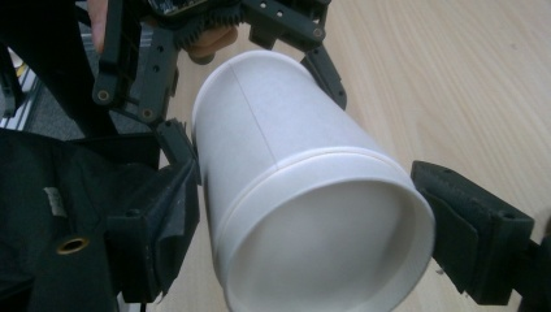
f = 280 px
Quick one: depth of pixel <516, 243>? Use meters. No need to be exact. Return JSON. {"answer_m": 0.06}
hey which is further back, the cup near <312, 215> or pixel <17, 48>
Return JSON. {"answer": "pixel <17, 48>"}
Kindly provide the distance between the cup near <312, 215> and pixel <502, 118>. Use meters. No need to be exact. Return JSON. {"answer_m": 0.30}
depth from camera for pixel <168, 29>
Use meters. No need to be exact. Return JSON. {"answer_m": 0.14}
How far would I have to move to get from pixel <476, 141> to pixel <168, 29> in a straight line? Use meters. No need to be exact. Return JSON. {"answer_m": 0.28}
Quick one: depth of pixel <290, 137>? Use meters. No need to be exact. Return JSON. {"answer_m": 0.07}
is pixel <502, 118> further away than 0.1 metres from cam
Return JSON. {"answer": true}
